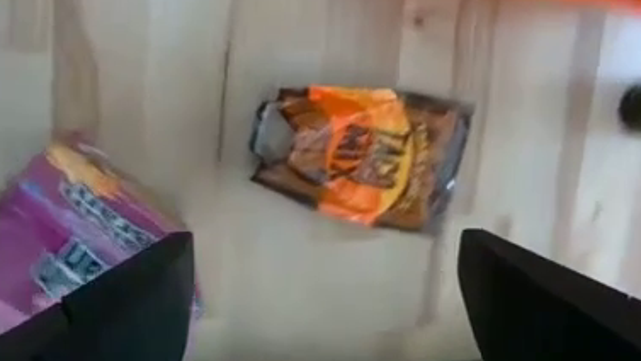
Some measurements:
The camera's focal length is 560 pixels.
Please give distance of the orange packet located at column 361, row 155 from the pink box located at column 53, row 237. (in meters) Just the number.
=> 0.18
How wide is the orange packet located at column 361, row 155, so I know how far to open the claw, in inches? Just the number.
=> 3
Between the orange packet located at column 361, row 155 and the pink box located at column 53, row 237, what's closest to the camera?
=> pink box
